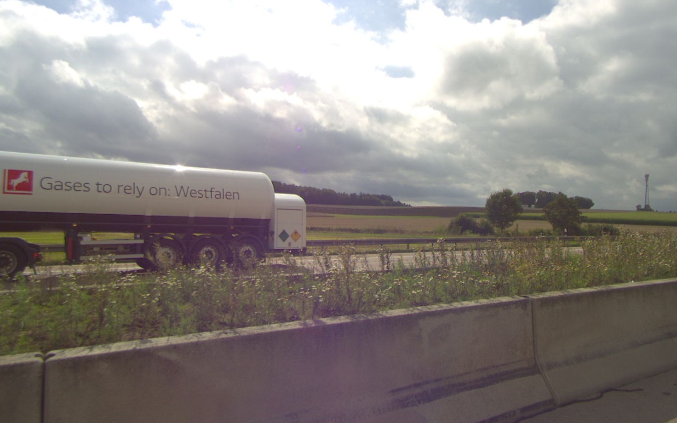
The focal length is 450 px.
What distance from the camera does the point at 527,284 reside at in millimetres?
4199

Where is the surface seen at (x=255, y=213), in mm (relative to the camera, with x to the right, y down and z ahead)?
(-2882, 47, 15323)

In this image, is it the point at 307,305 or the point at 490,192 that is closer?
the point at 307,305

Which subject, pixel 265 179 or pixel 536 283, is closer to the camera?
pixel 536 283

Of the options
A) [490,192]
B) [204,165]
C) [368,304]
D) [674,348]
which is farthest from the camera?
[490,192]

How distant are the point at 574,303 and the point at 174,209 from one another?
39.4 feet

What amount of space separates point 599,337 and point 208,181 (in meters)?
12.0

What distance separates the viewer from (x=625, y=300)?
4.76 meters

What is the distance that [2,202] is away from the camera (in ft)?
41.3

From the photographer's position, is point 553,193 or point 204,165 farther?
point 553,193

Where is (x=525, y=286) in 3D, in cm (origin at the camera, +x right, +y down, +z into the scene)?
(167, 65, 418)

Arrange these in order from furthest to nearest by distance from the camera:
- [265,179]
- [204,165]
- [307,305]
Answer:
[265,179], [204,165], [307,305]

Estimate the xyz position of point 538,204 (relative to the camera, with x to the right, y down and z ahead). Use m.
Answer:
(32.16, -1.09, 75.57)

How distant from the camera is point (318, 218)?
16.5m

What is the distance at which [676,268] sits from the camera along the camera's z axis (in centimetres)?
601

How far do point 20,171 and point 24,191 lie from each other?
0.53 metres

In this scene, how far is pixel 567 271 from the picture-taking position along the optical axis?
4840 mm

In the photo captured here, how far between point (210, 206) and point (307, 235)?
3.65 m

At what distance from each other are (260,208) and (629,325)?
1201cm

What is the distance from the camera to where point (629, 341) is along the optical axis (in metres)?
4.66

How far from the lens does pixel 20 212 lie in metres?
11.5

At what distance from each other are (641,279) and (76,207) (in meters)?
12.8

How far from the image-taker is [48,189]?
11692 millimetres
